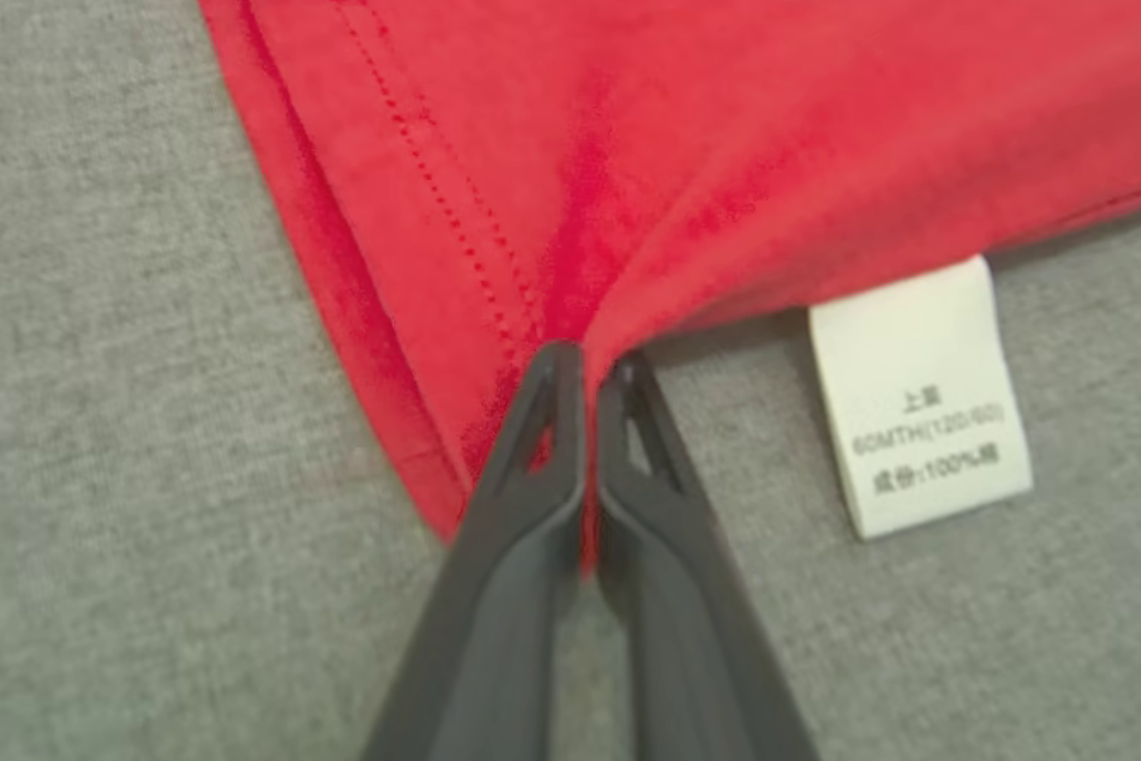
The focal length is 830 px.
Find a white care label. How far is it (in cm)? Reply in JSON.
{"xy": [919, 420], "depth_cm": 10.8}
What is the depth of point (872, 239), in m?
0.11
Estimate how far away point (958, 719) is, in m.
0.10
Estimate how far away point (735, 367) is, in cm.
11.3
